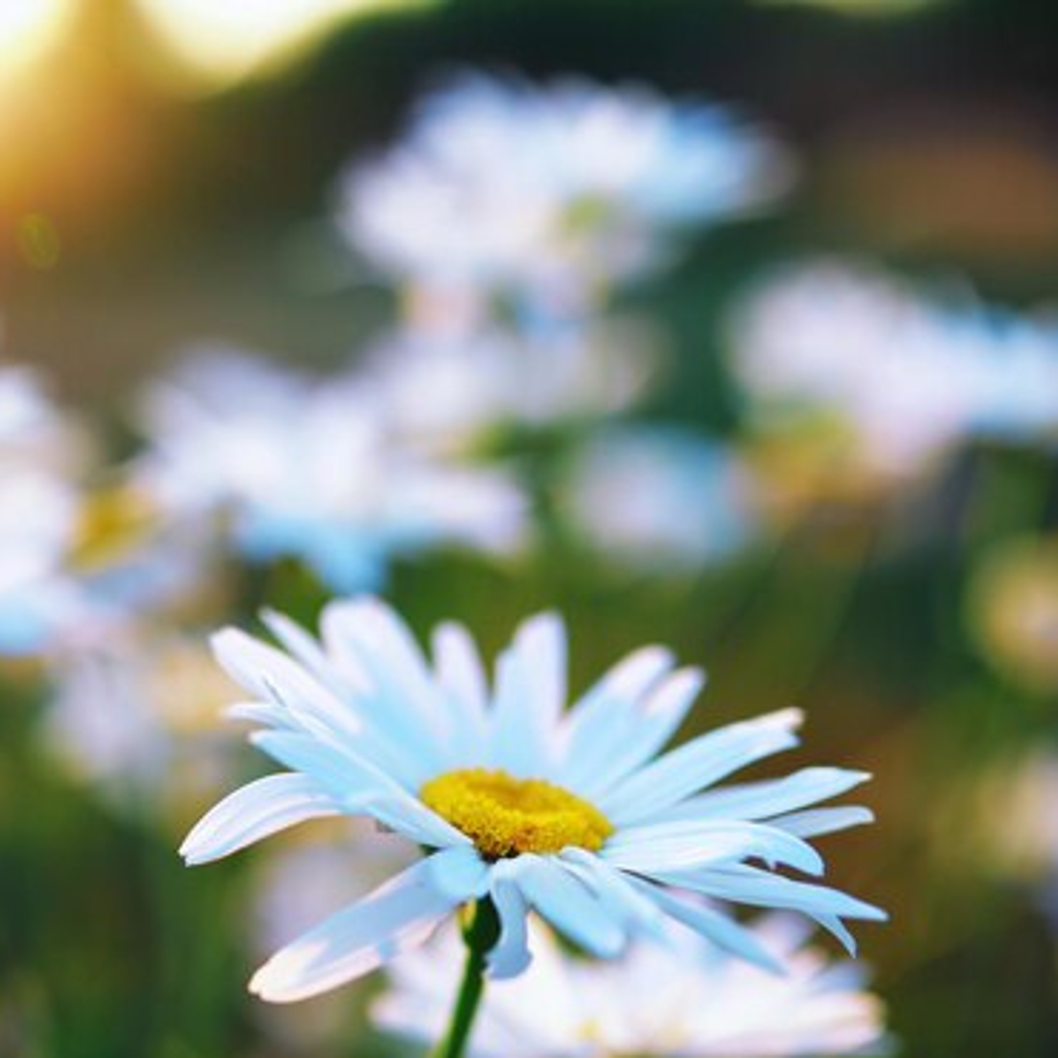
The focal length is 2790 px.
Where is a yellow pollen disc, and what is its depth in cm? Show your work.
Location: (514, 814)
Edges: (420, 791), (608, 834)
Span in pixels = sqrt((608 - 420)^2 + (834 - 791)^2) = 193 px
Physical span ≈ 1.8 cm
Depth = focal length * physical span / span in pixels = 2790 * 1.8 / 193 = 26.0 cm
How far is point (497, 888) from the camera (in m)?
0.237
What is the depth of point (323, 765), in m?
0.238
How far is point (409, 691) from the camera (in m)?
0.277
